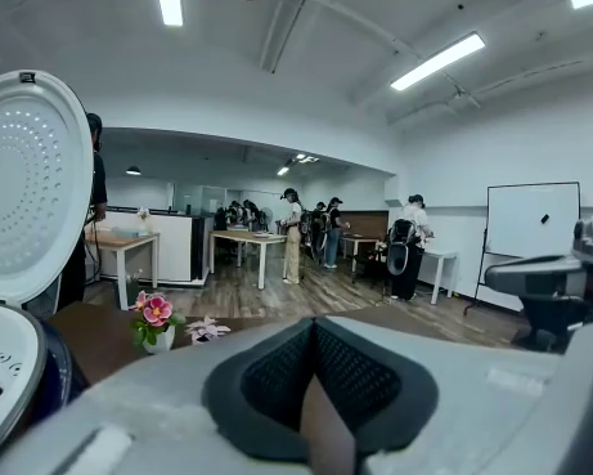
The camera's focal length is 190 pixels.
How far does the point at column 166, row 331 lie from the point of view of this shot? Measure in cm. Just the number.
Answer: 36.8
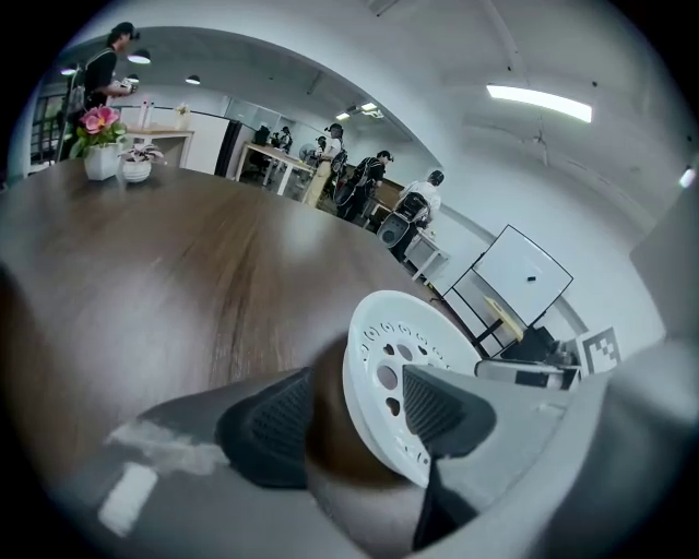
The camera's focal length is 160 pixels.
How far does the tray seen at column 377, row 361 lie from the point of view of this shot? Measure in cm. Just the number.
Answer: 13.9
